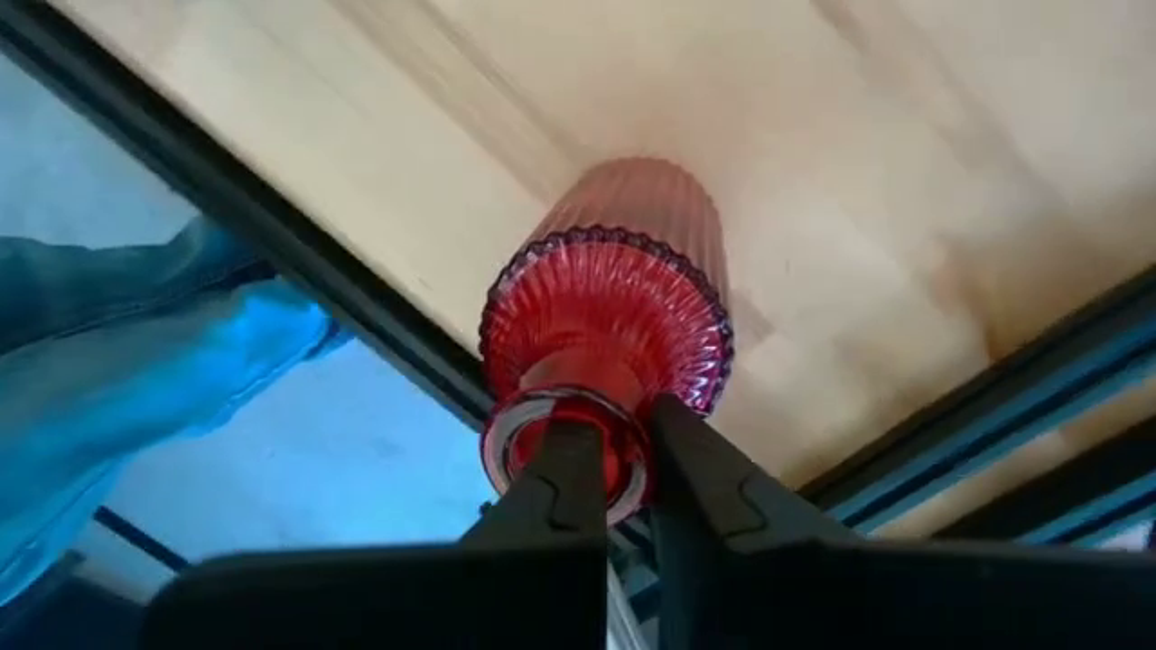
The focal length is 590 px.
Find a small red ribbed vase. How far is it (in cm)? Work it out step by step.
Pixel: (605, 297)
Opposite edges: (488, 298), (729, 369)
Apparent span = √((729 - 488)² + (369 - 298)²) = 251 px
Physical span ≈ 5.5 cm
Depth = focal length · physical span / apparent span = 590 · 5.5 / 251 = 12.9 cm
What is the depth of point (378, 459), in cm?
141.4
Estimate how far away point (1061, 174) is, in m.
0.186
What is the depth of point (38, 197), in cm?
116.9
